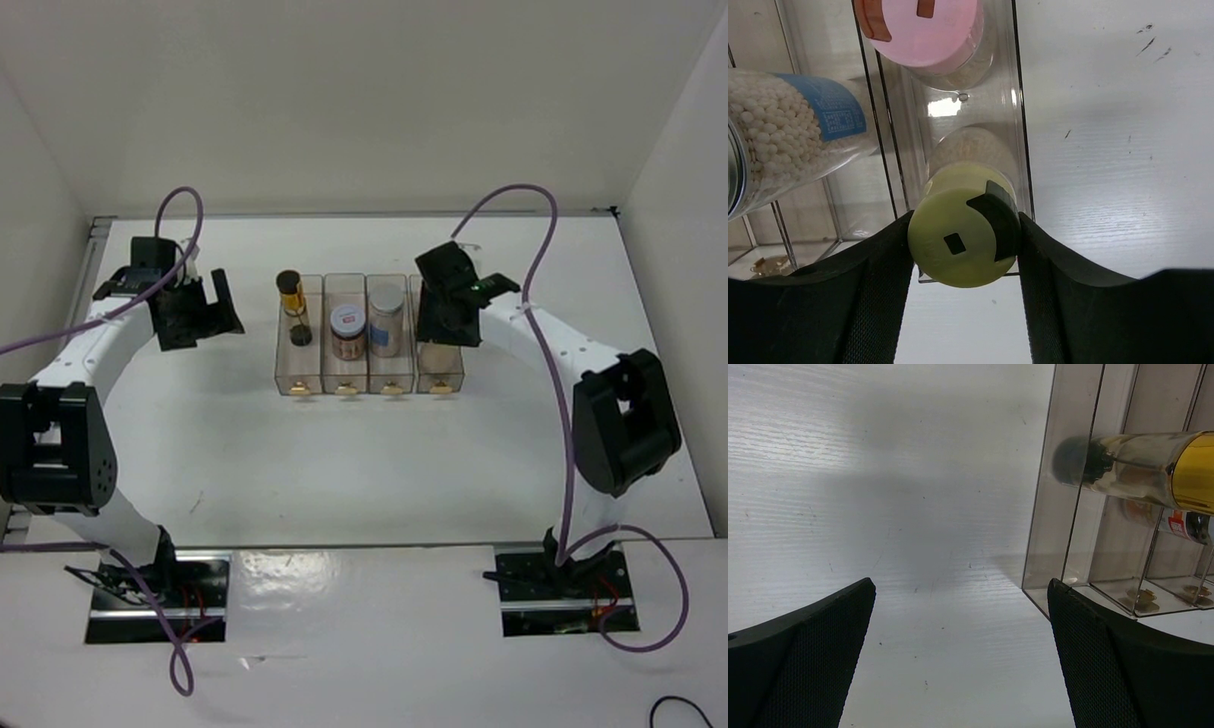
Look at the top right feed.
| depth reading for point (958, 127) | 229 millimetres |
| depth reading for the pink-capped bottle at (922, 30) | 111 millimetres |
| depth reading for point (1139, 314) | 41 millimetres |
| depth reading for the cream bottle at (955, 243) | 116 millimetres |
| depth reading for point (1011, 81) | 219 millimetres |
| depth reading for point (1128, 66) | 212 millimetres |
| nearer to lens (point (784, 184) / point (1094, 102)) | point (784, 184) |
